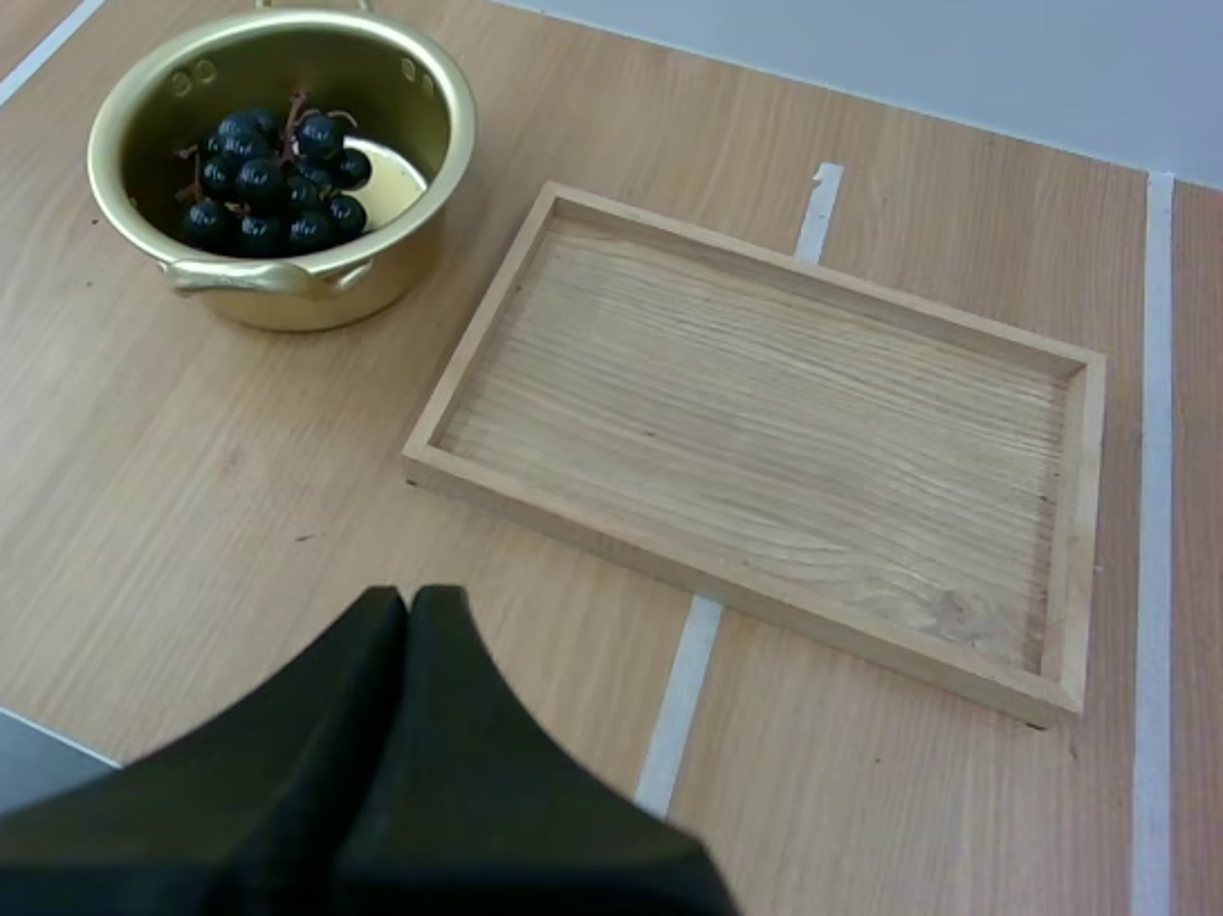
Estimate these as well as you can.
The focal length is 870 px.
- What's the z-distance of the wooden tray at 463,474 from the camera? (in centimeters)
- 34.6 centimeters
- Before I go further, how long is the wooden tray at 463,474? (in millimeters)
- 262 millimeters
